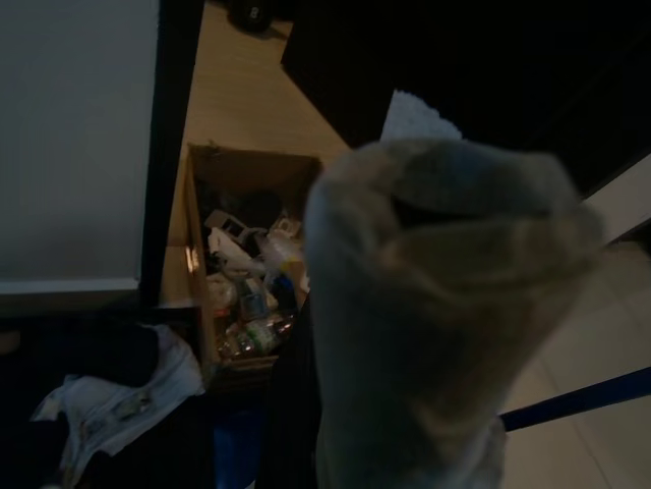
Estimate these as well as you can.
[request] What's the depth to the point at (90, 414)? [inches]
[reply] Approx. 24.0 inches
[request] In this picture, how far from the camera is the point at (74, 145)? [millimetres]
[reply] Approx. 411 millimetres
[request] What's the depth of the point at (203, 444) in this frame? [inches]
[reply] Approx. 26.1 inches
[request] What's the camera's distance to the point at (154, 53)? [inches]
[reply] Approx. 13.8 inches
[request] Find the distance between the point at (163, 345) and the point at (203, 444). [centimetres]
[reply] Approx. 17.2 centimetres
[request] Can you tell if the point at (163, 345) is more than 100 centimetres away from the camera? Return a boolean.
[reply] False
